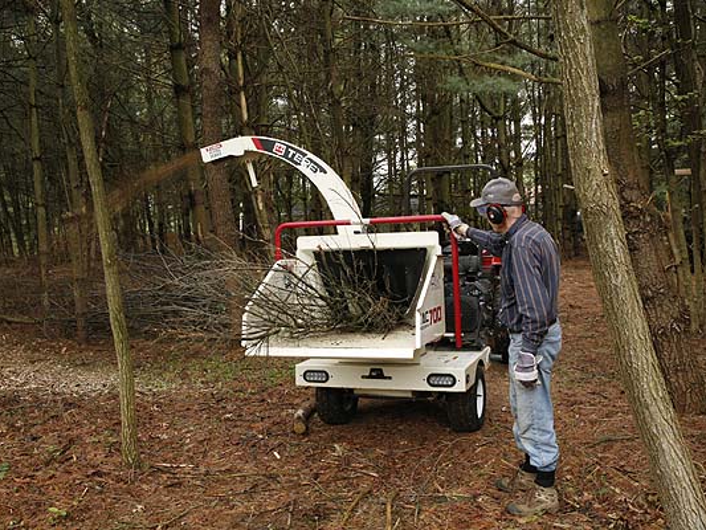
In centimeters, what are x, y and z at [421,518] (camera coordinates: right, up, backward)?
(41, -152, -390)

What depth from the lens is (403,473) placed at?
467 centimetres

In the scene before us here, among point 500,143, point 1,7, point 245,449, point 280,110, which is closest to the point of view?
point 245,449

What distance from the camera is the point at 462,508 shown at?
13.2ft

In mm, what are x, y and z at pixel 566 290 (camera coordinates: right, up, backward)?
(4590, -556, -13951)

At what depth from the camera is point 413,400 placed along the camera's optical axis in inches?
253

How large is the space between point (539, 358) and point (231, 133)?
13.2m

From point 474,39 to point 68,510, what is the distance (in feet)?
44.4

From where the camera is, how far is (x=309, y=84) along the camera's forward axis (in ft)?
45.8

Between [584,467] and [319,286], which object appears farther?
[319,286]

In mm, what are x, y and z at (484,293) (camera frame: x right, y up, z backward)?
(1338, -291, -6631)

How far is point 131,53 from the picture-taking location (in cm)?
1348

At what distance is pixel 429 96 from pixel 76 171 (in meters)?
9.99

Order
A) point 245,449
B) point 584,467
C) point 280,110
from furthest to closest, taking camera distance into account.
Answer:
point 280,110 > point 245,449 > point 584,467

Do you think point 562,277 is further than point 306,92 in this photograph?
Yes

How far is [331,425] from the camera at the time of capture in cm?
582

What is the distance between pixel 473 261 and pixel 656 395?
4.46m

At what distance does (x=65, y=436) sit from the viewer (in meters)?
5.57

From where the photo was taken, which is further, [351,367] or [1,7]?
[1,7]

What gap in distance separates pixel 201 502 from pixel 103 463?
109cm

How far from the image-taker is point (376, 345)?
482 cm

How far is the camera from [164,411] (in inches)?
253

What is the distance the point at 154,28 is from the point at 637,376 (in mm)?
11955
